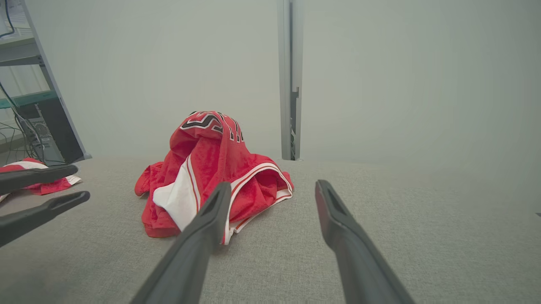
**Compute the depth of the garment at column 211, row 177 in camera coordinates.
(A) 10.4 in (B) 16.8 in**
(A) 10.4 in

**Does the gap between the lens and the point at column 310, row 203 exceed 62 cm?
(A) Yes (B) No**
(B) No

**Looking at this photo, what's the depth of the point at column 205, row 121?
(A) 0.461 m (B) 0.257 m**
(B) 0.257 m

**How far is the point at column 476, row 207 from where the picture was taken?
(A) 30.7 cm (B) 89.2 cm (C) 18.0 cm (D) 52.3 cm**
(A) 30.7 cm

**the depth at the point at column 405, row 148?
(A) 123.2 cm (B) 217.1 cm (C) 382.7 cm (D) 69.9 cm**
(D) 69.9 cm

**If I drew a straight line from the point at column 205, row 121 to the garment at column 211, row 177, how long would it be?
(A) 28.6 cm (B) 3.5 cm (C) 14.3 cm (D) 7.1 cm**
(D) 7.1 cm

